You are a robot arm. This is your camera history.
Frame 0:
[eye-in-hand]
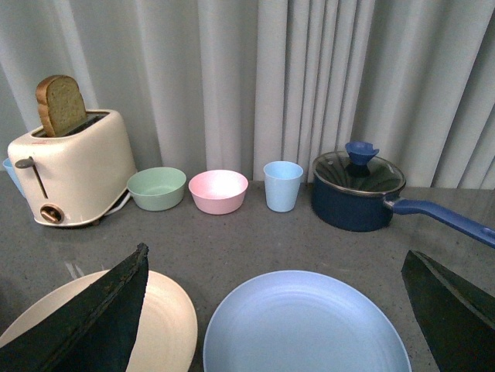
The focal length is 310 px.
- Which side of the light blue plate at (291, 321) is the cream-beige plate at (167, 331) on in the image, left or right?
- left
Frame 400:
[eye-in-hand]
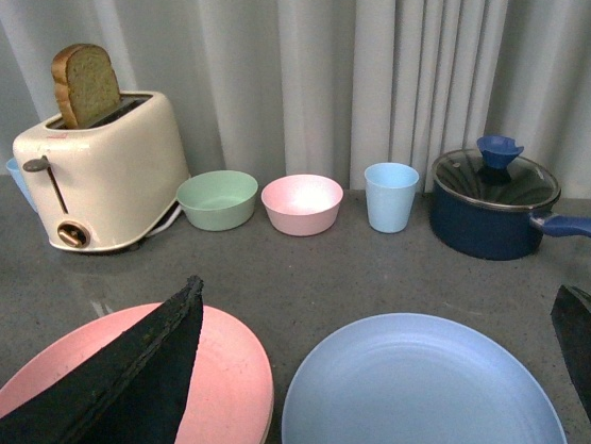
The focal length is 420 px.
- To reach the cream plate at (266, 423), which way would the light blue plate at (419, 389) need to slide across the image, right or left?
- left
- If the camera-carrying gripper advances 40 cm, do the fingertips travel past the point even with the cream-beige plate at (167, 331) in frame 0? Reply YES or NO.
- YES
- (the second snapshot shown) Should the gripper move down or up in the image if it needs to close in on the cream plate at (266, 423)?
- down
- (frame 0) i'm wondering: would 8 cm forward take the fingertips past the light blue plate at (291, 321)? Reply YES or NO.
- NO
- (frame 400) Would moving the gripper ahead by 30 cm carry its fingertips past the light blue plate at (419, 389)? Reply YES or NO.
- YES
